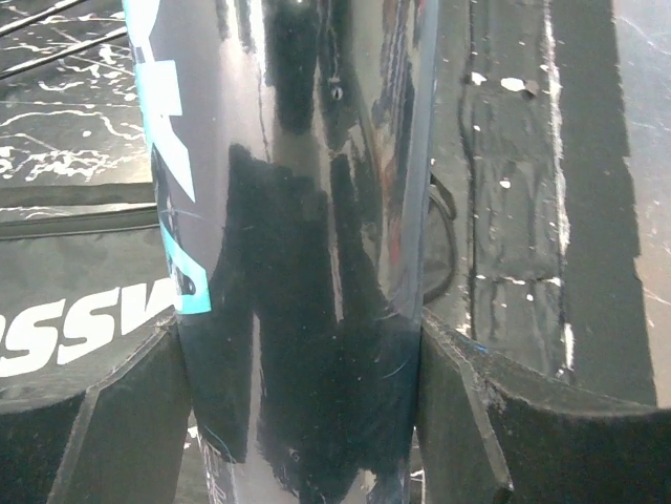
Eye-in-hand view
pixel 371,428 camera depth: 0.105 m
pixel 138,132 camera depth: 0.378 m
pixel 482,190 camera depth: 0.366 m
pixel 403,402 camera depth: 0.110 m
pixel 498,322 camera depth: 0.339 m
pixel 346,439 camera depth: 0.102 m
